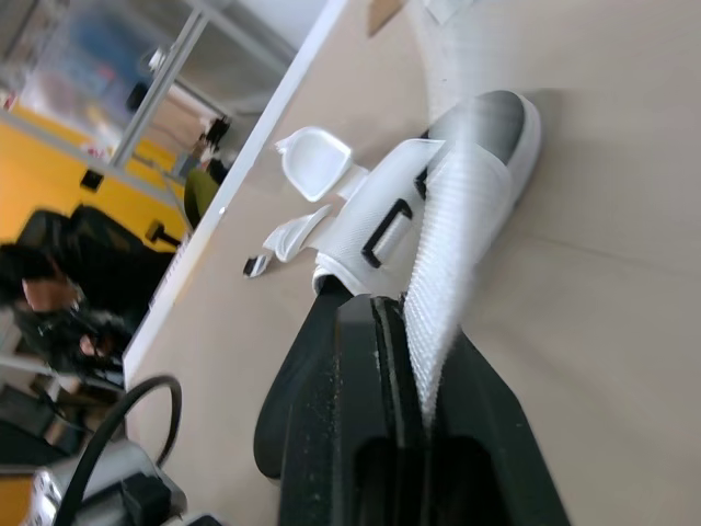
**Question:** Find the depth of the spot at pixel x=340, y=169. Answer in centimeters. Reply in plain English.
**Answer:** Measured from the camera, the spot at pixel x=340, y=169 is 29.8 cm away.

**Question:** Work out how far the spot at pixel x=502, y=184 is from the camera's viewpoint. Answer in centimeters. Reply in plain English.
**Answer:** The depth at the spot at pixel x=502, y=184 is 21.2 cm.

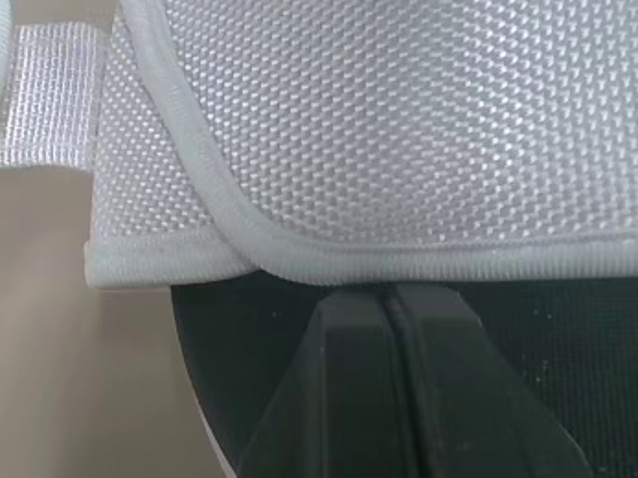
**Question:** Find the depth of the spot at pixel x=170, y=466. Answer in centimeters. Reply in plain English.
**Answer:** Measured from the camera, the spot at pixel x=170, y=466 is 11.5 cm away.

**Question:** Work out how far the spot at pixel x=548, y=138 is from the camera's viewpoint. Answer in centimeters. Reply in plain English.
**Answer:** The depth at the spot at pixel x=548, y=138 is 8.3 cm.

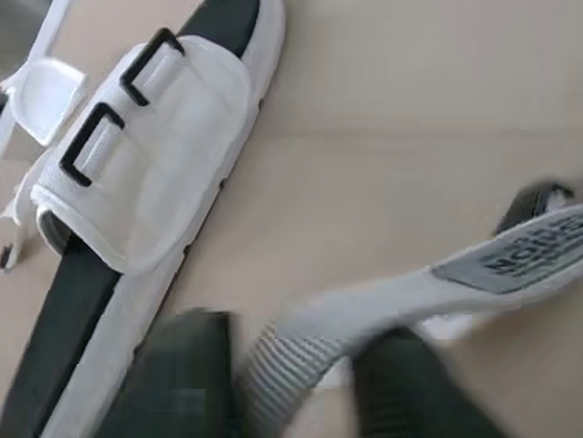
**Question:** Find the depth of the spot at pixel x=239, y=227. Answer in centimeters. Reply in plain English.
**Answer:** Measured from the camera, the spot at pixel x=239, y=227 is 24.5 cm away.

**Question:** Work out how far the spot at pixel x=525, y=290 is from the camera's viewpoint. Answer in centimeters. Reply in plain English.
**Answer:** The depth at the spot at pixel x=525, y=290 is 10.2 cm.

